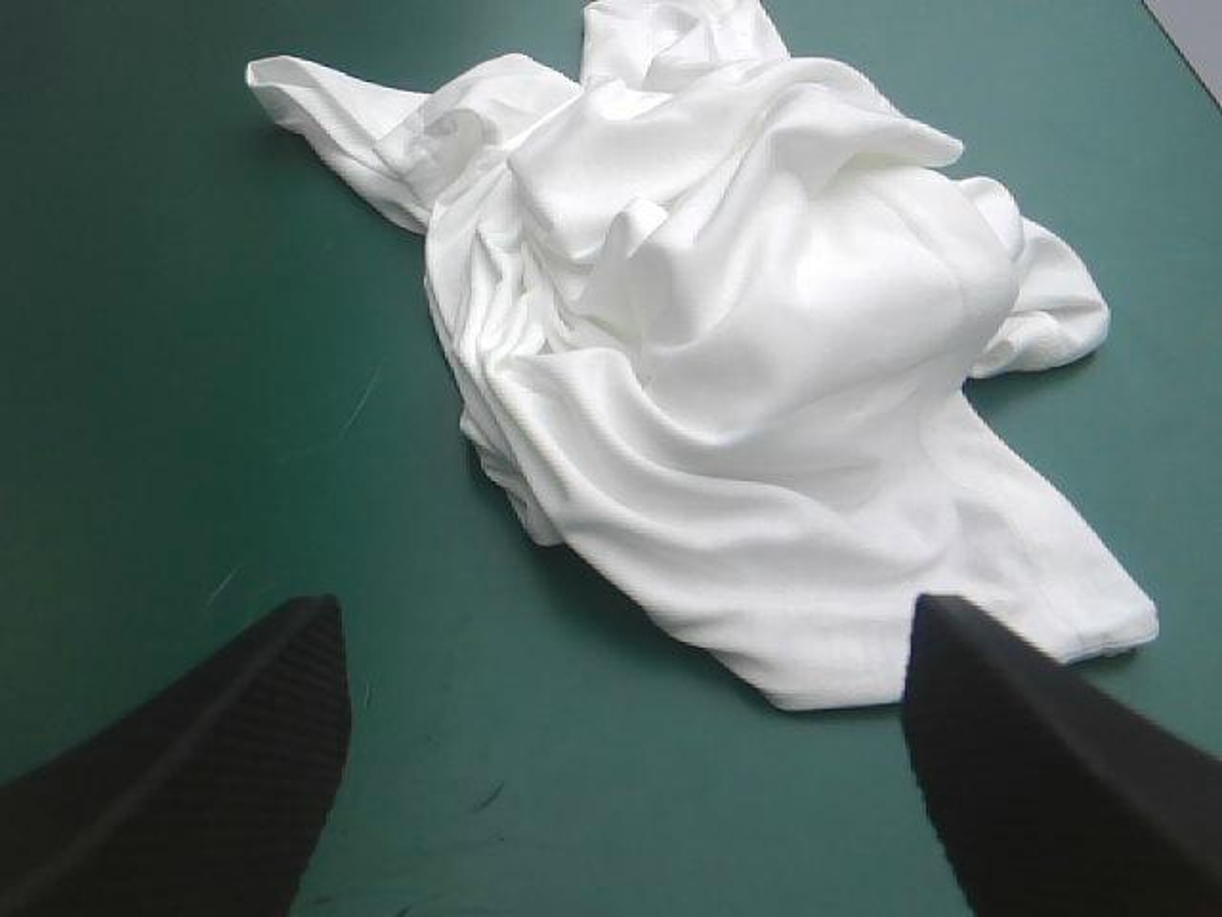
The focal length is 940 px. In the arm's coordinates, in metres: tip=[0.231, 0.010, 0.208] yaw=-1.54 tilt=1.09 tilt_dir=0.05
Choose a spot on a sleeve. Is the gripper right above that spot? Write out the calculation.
Sleeve: at (1054, 325)
Going straight down, the gripper lands: below the picture
Gap right in the picture ≈ 0.149 m
Gap up in the picture ≈ 0.186 m
Picture right, in the arm's axes = (cos(yaw), sin(yaw)) = (cos(-1.54), sin(-1.54)) = (0.031, -1.000)
Picture up, in the arm's axes = (-sin(yaw), cos(yaw)) = (1.000, 0.031)
Move = gap right * picture right + gap up * picture up = 0.149 * (0.031, -1.000) + 0.186 * (1.000, 0.031) = (0.191, -0.143) m
Target = tip + move = (0.231, 0.010) + (0.191, -0.143) = (0.422, -0.133) m
Length of the move = sqrt(0.191^2 + (-0.143)^2) = 0.239 m
Lined up (within 0.02 m)? 0.239 >= 0.02, so no
